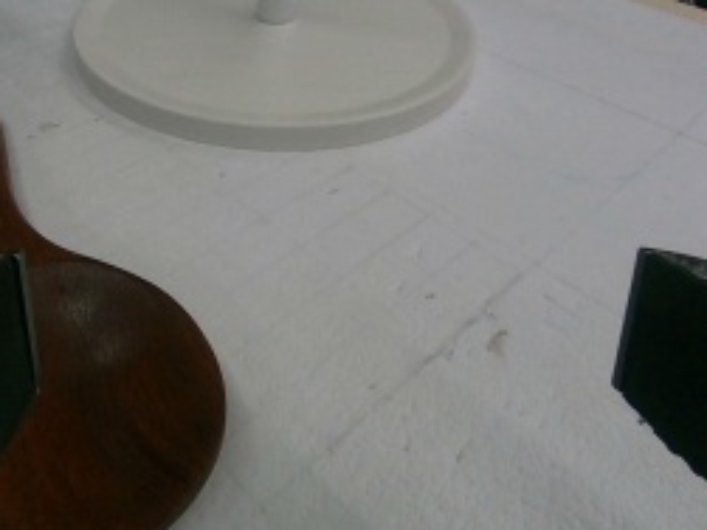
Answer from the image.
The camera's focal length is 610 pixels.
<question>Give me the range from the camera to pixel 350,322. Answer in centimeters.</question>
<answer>19.3</answer>
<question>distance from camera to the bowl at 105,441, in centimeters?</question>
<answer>14.0</answer>
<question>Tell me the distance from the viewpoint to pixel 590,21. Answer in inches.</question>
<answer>14.9</answer>
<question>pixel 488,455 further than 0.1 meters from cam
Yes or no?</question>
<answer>yes</answer>
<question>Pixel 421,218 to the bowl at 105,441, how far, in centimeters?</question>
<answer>13.8</answer>
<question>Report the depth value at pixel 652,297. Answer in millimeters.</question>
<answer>94</answer>
